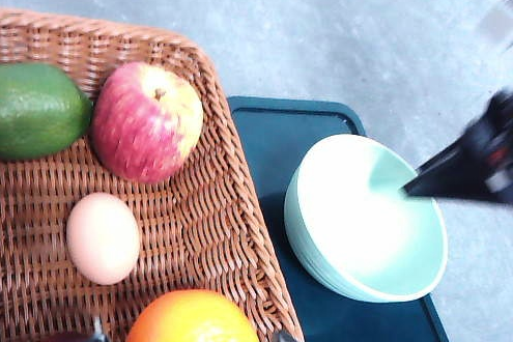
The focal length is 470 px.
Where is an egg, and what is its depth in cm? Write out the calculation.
Position in the image: (102, 228)
Opposite edges: (103, 193), (103, 284)
Apparent size = 284 - 193 = 91 px
Physical size: about 5.8 cm
Depth = focal length * physical size / apparent size = 470 * 5.8 / 91 = 30.0 cm
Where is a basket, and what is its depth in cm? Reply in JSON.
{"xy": [0, 286], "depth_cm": 27.9}
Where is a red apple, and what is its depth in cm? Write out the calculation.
Position in the image: (147, 112)
Opposite edges: (126, 177), (166, 70)
Apparent size = sqrt((166 - 126)^2 + (177 - 70)^2) = 114 px
Physical size: about 7.5 cm
Depth = focal length * physical size / apparent size = 470 * 7.5 / 114 = 30.9 cm
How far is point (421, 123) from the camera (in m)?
0.532
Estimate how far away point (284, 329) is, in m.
0.286
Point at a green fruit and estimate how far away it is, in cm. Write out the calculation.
Position in the image: (21, 110)
Opposite edges: (18, 63), (24, 158)
Apparent size = sqrt((24 - 18)^2 + (158 - 63)^2) = 95 px
Physical size: about 5.6 cm
Depth = focal length * physical size / apparent size = 470 * 5.6 / 95 = 27.7 cm
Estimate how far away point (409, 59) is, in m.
0.576
